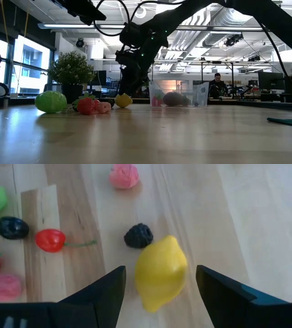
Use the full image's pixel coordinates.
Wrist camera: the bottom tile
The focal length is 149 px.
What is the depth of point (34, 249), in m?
0.158
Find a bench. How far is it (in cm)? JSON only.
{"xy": [237, 218], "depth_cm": 14.3}
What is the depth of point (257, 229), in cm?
14.0
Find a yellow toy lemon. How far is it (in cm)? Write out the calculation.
Position in the image: (160, 272)
Edges: (146, 247), (173, 298)
Span in pixels = √((173 - 146)² + (298 - 247)²) = 58 px
Real span ≈ 4.4 cm
Distance = focal length × real span / span in pixels = 149 × 4.4 / 58 = 11.3 cm
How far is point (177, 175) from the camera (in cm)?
15.5
